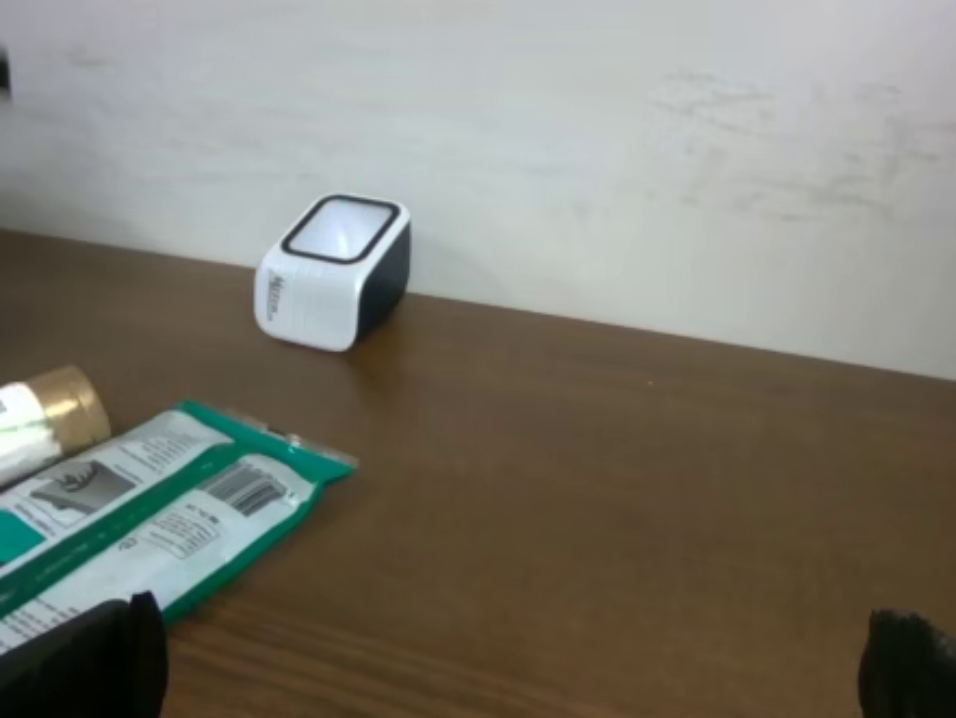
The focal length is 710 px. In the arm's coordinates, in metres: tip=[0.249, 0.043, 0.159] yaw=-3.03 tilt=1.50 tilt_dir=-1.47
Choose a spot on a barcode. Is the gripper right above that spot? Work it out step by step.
Barcode: pixel (239, 486)
Where the gripper would land: below the picture
Offset right in the picture ≈ -0.125 m
Offset up in the picture ≈ 0.226 m
Picture right, in the arm's axes = (cos(yaw), sin(yaw)) = (cos(-3.03), sin(-3.03)) = (-0.994, -0.111)
Picture up, in the arm's axes = (-sin(yaw), cos(yaw)) = (0.111, -0.994)
Move = offset right · picture right + offset up · picture up = -0.125 · (-0.994, -0.111) + 0.226 · (0.111, -0.994) = (0.149, -0.211) m
New position = tip + move = (0.249, 0.043) + (0.149, -0.211) = (0.398, -0.168) m
Length of the move = √(0.149² + (-0.211)²) = 0.258 m
Lined up (within 0.02 m)? 0.258 ≥ 0.02, so no
